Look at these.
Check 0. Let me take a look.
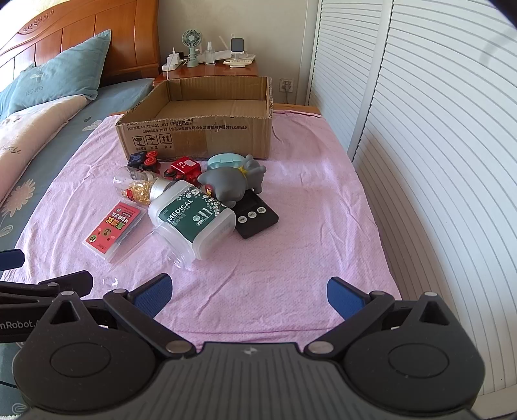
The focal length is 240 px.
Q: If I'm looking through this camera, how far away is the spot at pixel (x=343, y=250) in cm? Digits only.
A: 27.0
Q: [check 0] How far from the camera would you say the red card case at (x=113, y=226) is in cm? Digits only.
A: 27.8
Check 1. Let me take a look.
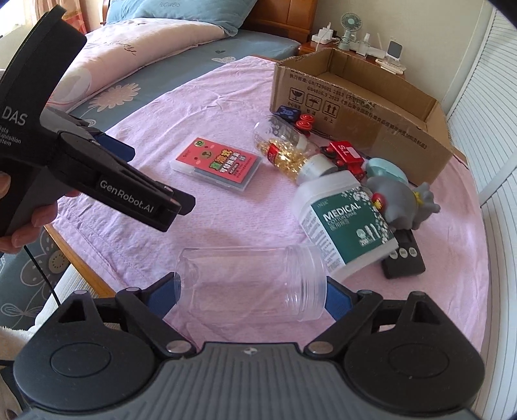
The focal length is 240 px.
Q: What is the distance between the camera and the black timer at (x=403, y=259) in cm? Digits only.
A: 19.7
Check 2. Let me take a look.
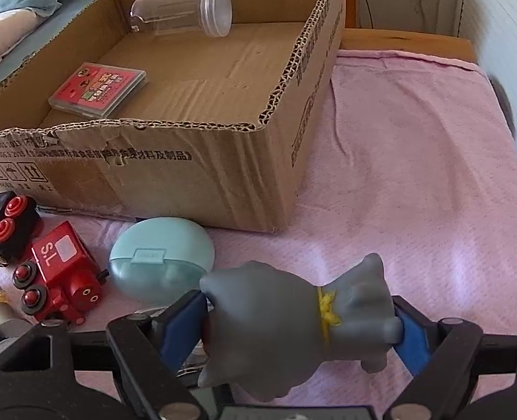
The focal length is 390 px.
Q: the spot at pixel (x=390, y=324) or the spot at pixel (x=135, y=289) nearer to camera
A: spot at pixel (x=390, y=324)
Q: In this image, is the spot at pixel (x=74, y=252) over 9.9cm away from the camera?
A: yes
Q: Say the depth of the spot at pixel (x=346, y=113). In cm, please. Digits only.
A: 27.1
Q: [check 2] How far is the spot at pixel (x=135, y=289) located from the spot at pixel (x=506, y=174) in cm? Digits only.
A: 23.1
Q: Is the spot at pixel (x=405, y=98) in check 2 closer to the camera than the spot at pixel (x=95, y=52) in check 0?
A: yes
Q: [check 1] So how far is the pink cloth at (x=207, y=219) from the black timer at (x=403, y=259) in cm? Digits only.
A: 19.2
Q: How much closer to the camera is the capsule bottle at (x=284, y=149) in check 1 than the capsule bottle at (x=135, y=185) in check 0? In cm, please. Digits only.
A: 6.0
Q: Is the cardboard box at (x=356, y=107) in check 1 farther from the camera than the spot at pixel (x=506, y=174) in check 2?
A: yes
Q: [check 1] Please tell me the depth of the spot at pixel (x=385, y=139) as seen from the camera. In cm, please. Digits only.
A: 25.0
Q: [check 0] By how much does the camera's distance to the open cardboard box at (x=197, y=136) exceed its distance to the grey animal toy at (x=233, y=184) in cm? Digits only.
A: 7.1
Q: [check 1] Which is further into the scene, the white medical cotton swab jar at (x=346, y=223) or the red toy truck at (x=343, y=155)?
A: red toy truck
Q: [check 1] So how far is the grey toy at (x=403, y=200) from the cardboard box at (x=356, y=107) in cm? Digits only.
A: 13.3
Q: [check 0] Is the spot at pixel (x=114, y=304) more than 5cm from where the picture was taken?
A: yes
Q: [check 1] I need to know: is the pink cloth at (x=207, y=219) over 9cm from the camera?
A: yes
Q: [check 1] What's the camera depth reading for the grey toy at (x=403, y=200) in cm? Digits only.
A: 18.4
